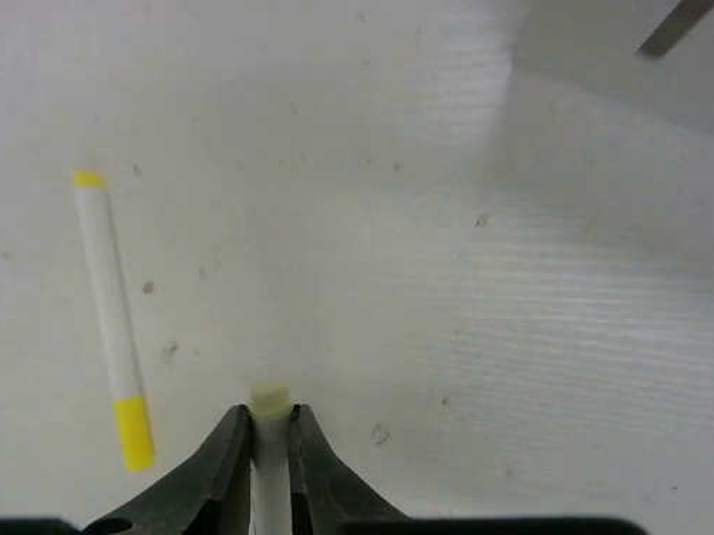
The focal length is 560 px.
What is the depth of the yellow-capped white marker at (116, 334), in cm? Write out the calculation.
Actual span ≈ 12.7 cm
Endpoints: (86, 170), (141, 468)
Span in the image = √((141 − 86)² + (468 − 170)²) = 303 px
Distance = focal length × actual span / span in the image = 560 × 12.7 / 303 = 23.5 cm
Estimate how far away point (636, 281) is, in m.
0.183
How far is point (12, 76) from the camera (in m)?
0.235
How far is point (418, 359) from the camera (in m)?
0.204
